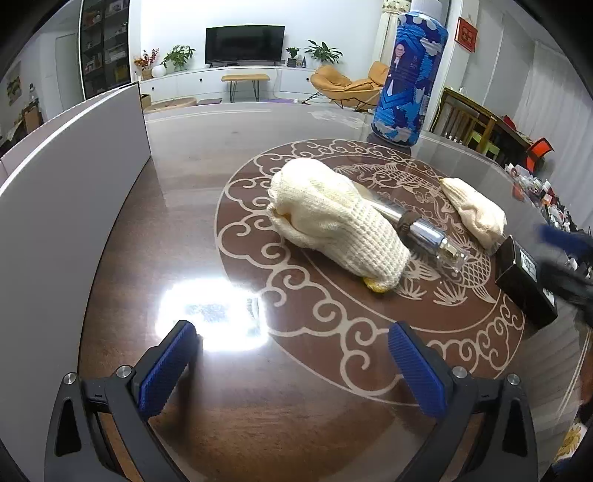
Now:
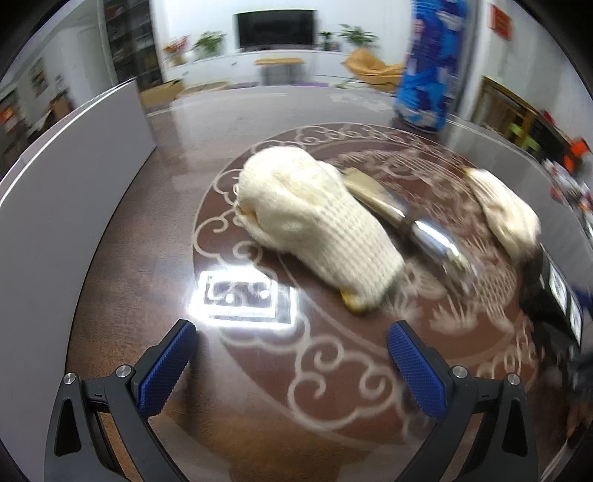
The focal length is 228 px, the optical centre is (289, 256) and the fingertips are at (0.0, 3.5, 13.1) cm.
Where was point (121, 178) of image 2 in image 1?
[121, 184]
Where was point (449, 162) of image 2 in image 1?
[424, 172]
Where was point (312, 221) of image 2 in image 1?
[346, 220]
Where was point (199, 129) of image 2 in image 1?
[194, 141]
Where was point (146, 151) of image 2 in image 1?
[143, 159]
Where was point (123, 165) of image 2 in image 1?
[124, 170]
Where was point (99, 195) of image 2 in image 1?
[103, 199]
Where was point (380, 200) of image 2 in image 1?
[380, 204]
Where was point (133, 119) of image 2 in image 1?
[135, 125]
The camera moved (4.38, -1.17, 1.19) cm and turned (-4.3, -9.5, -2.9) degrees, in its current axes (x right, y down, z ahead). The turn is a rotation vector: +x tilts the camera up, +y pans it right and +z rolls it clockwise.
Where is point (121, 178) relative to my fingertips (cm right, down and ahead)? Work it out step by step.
Match in image 1: (121, 184)
Lens distortion: too large to triangulate
Depth ≈ 17.5 cm
Right of the camera ≈ -17.1 cm
Down from the camera ≈ -7.9 cm
From the fingertips = (right, down, depth) - fingertips = (-17.1, -7.9, 17.5) - (0.0, 3.5, 13.1) = (-17.1, -11.4, 4.4) cm
Between the fingers? no
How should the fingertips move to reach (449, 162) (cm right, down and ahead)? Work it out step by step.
Match in image 1: (424, 172)
Lens distortion: too large to triangulate
Depth ≈ 21.8 cm
Right of the camera ≈ 20.1 cm
Down from the camera ≈ -11.9 cm
From the fingertips = (right, down, depth) - fingertips = (20.1, -11.9, 21.8) - (0.0, 3.5, 13.1) = (20.1, -15.4, 8.7) cm
Between the fingers? no
